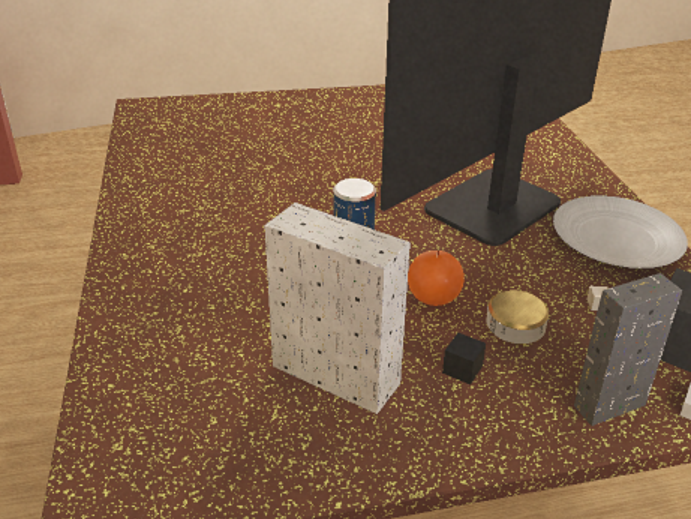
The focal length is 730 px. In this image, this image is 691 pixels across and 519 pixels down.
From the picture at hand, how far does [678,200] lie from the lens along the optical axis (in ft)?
8.624

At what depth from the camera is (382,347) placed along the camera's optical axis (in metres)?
0.862

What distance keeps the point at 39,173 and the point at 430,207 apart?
6.347ft

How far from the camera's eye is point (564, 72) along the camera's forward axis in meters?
1.287

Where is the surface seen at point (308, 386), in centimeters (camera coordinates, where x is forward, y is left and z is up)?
(95.9, 4.7, -16.2)

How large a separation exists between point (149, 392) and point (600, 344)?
0.557 m

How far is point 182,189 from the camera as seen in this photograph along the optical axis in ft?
4.451

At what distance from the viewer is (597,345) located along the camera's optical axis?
85.3 centimetres

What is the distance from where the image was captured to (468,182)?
53.97 inches

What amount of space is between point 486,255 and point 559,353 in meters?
0.239

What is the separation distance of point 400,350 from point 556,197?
566mm

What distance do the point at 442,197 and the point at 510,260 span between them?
203 millimetres

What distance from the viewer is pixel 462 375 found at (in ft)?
3.148

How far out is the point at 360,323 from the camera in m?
0.852

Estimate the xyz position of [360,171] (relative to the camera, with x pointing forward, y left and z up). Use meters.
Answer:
(1.419, -0.030, 0.171)

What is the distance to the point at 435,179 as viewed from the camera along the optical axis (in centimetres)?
113.5

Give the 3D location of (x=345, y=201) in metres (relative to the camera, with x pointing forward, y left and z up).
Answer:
(1.109, -0.001, 0.088)
